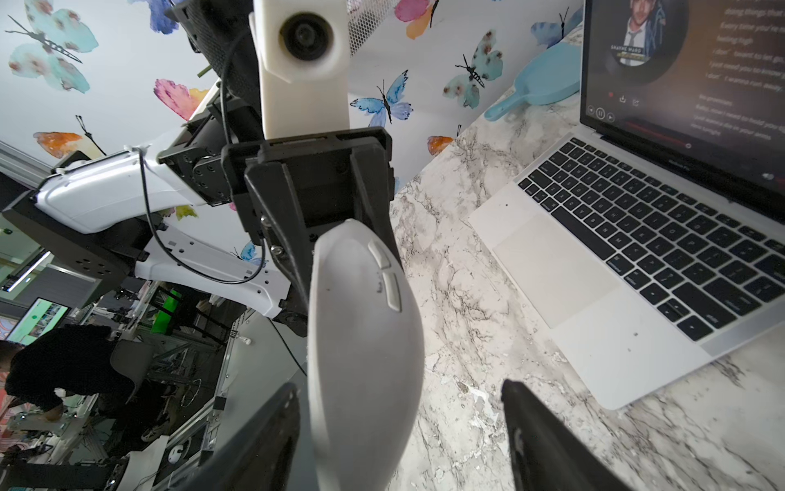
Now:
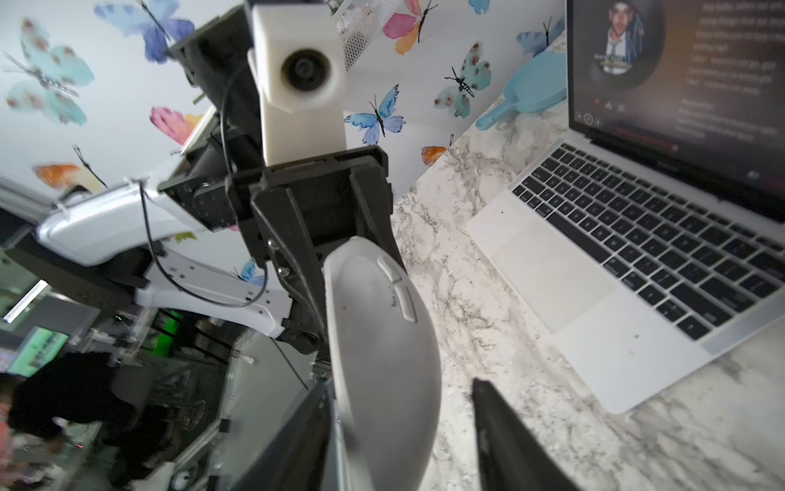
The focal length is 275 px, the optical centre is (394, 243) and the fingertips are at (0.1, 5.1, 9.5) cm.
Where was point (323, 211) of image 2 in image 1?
[321, 191]
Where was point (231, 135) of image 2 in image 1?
[233, 105]
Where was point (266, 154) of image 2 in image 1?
[265, 126]
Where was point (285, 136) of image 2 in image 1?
[284, 108]
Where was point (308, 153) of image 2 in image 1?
[309, 129]
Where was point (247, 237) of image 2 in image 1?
[243, 212]
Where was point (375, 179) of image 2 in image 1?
[377, 161]
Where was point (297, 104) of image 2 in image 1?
[297, 74]
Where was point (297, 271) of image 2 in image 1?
[287, 250]
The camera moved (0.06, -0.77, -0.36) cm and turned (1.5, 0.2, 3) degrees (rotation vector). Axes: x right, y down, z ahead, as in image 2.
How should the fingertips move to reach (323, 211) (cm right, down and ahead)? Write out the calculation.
Match in image 1: (321, 191)
Lens distortion: small, but non-square pixels can throw off triangulation
Depth ≈ 16.3 cm
Right of the camera = (x − centre x) × depth / focal length = (323 − 394) × 16.3 / 275 = -4.2 cm
Down from the camera = (y − centre y) × depth / focal length = (211 − 243) × 16.3 / 275 = -1.9 cm
From the fingertips = (right, down, depth) − fingertips = (-4.2, -1.9, 16.3) − (0.1, 5.1, 9.5) = (-4.3, -7.0, 6.8) cm
Between the fingers? no
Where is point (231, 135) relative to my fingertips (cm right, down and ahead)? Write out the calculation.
Match in image 1: (233, 105)
Lens distortion: small, but non-square pixels can throw off triangulation
Depth ≈ 18.8 cm
Right of the camera ≈ -11.2 cm
Down from the camera ≈ -6.9 cm
From the fingertips = (right, down, depth) − fingertips = (-11.2, -6.9, 18.8) − (0.1, 5.1, 9.5) = (-11.3, -12.0, 9.3) cm
Between the fingers? no
